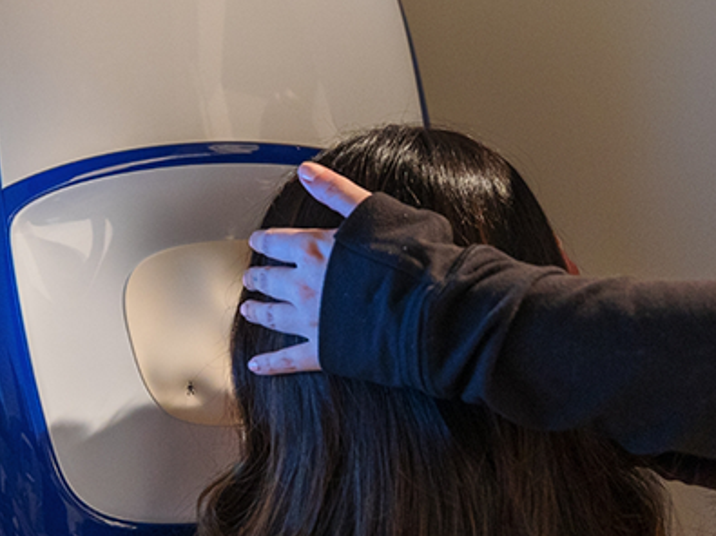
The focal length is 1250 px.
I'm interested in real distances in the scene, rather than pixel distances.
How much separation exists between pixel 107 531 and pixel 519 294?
435 millimetres

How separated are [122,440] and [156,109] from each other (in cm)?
28

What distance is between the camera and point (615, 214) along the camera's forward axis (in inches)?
56.1

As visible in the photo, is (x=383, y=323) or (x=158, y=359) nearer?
(x=383, y=323)

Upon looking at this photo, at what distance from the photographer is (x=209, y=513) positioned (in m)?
0.90

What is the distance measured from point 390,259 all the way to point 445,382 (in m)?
0.08

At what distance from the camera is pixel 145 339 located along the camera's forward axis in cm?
102

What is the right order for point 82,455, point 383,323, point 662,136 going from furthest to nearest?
1. point 662,136
2. point 82,455
3. point 383,323

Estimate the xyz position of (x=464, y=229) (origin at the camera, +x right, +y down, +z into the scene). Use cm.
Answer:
(7, -3, 83)

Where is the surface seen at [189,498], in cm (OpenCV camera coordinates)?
(-14, 18, 101)

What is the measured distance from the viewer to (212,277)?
106cm

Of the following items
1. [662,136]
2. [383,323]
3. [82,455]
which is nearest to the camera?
[383,323]

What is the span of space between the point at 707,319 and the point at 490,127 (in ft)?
3.11

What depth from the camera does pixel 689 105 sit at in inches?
52.4

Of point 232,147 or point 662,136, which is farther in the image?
point 662,136

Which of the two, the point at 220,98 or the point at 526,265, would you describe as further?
the point at 220,98

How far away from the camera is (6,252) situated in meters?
0.98

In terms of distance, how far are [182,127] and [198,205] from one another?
7 centimetres

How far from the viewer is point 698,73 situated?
1.32 metres

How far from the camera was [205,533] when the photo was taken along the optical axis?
893mm

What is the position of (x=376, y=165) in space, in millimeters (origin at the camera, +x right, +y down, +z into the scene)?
(12, -71, 852)

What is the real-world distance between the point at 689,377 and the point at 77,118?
58 cm

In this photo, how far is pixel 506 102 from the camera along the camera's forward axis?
1565mm
